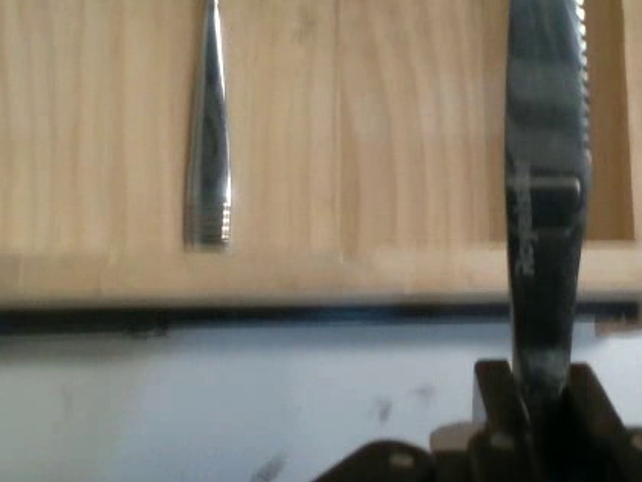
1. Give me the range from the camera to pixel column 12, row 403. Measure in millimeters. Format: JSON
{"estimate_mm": 417}
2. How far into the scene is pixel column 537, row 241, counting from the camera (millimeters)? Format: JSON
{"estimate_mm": 160}
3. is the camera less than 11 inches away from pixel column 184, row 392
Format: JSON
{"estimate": false}
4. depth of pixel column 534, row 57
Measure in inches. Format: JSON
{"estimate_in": 6.0}
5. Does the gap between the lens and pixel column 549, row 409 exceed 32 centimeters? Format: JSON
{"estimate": false}
